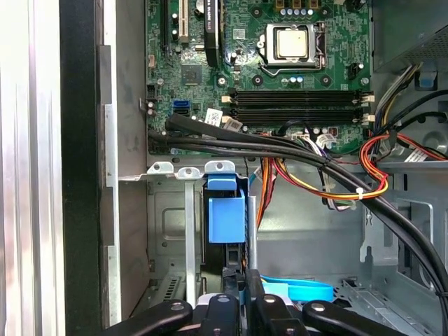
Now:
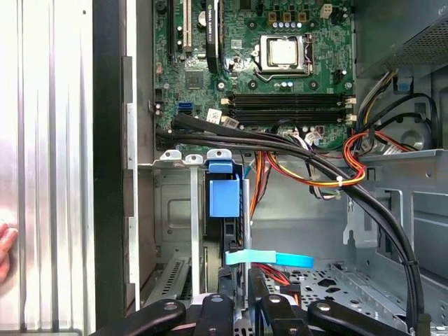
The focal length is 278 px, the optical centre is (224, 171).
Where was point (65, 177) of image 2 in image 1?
[48, 183]
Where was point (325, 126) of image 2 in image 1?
[338, 127]
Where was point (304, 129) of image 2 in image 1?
[316, 131]
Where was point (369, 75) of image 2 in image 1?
[389, 69]
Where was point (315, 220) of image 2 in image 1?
[326, 231]
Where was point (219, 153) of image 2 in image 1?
[220, 166]
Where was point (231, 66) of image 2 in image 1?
[233, 59]
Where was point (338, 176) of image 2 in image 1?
[357, 188]
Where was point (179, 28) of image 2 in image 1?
[174, 15]
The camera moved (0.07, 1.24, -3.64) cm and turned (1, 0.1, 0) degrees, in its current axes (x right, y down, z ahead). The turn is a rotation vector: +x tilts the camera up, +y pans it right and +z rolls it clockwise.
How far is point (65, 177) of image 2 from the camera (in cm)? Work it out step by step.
In image 1: (48, 183)
Lens distortion: small
Without the rotation = (48, 183) rotated by (-1, -0.1, 0) degrees = (47, 188)
Shift in x = 47 - 65 = -18 px
Pixels from centre = 47 - 224 = -177 px
Depth = (focal length · move right - pixels from centre · move ahead) / shift = (278 · 0.07 - (-177) · (-3.64)) / (-18) = (19.46 - 644.28) / (-18) = -624.82 / (-18) = 34.7 cm
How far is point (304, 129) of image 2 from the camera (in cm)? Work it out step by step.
In image 1: (316, 131)
Lens distortion: small
Without the rotation = (316, 131) rotated by (-1, -0.1, 0) degrees = (315, 136)
Shift in x = 315 - 304 = 11 px
Pixels from centre = 315 - 224 = 91 px
Depth = (focal length · move right - pixels from centre · move ahead) / shift = (278 · 0.07 - 91 · (-3.64)) / 11 = (19.46 - (-331.24)) / 11 = 350.7 / 11 = 31.9 cm
